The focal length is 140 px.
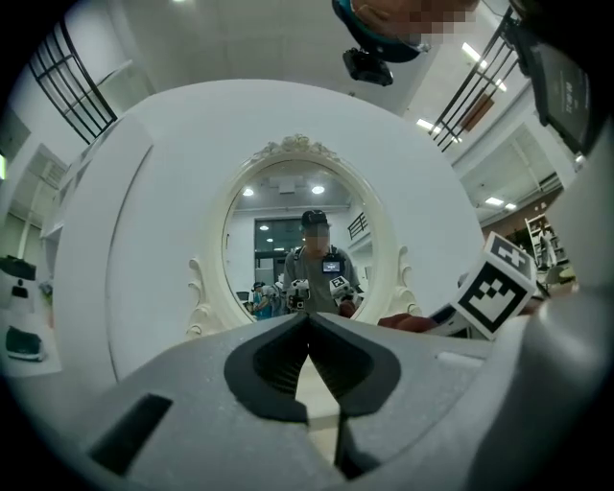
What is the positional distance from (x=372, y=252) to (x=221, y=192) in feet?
1.61

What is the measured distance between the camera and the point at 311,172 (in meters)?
0.50

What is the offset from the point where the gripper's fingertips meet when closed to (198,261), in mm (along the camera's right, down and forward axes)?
(-290, -4, 212)

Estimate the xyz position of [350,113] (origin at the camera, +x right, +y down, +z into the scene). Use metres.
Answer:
(0.240, -0.724, 0.641)

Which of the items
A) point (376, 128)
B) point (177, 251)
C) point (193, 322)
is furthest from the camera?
point (376, 128)

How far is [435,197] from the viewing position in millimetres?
529

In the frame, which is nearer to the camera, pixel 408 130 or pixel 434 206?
pixel 434 206

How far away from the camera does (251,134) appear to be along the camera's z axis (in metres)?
0.50

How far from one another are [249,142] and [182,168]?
299 millimetres

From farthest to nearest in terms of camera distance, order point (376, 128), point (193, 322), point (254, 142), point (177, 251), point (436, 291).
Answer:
point (376, 128), point (254, 142), point (436, 291), point (177, 251), point (193, 322)

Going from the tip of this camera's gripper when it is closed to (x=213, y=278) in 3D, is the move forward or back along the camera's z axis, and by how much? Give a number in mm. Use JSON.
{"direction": "forward", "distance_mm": 206}

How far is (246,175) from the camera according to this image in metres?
0.42

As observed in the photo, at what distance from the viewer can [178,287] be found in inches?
12.65

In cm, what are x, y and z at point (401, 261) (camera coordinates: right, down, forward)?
(27.2, 5.5, 37.8)

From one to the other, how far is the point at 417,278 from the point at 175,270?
2.494 feet

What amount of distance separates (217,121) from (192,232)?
618 millimetres

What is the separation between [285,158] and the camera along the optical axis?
46.8 centimetres

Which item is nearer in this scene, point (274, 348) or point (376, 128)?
point (274, 348)

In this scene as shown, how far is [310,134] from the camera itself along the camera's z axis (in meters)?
0.53

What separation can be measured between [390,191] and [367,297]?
395mm

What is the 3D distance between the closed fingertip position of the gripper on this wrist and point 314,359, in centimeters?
4.1

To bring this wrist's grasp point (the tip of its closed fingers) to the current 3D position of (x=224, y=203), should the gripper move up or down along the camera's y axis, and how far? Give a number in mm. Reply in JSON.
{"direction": "up", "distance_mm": 167}

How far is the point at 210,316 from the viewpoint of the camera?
292mm

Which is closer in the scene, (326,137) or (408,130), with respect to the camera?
(326,137)

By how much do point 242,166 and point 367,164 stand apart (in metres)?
0.47

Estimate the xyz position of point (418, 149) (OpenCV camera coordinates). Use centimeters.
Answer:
(64.6, -54.4, 63.8)

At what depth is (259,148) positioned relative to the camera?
478 mm
